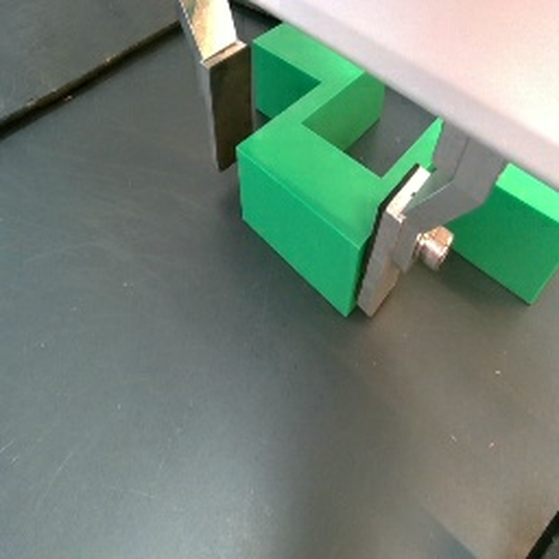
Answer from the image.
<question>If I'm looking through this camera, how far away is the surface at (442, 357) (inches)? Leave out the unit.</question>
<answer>4.9</answer>
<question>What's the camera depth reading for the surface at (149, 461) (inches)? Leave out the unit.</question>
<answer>4.3</answer>
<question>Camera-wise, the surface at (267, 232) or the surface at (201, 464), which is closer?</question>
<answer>surface at (201, 464)</answer>
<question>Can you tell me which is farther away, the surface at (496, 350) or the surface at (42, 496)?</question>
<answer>surface at (496, 350)</answer>
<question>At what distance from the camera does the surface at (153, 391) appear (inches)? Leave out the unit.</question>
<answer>4.7</answer>
